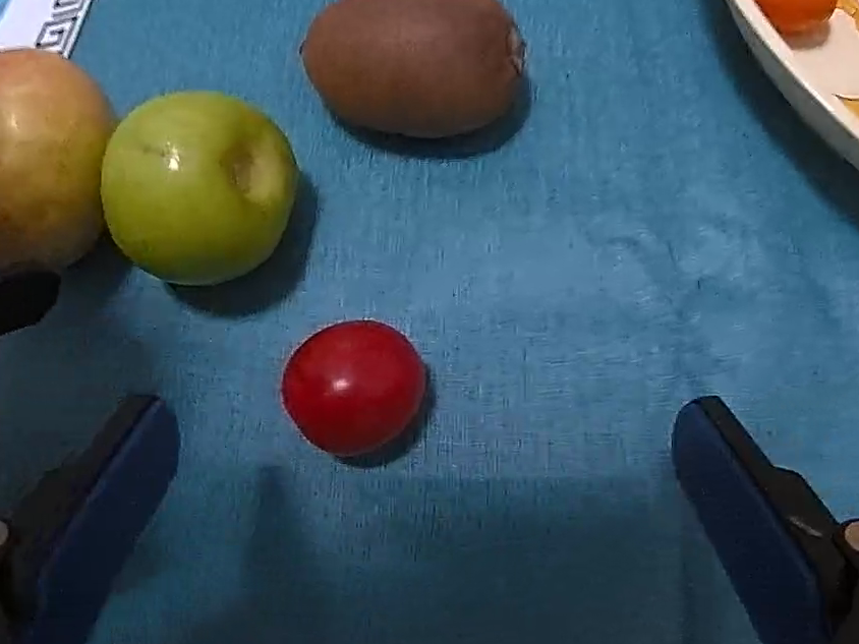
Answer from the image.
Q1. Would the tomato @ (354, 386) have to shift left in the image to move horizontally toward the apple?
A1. yes

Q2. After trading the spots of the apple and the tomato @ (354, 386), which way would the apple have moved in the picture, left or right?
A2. right

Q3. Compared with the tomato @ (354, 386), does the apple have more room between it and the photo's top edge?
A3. no

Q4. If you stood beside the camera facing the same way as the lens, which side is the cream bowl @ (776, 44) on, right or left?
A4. right

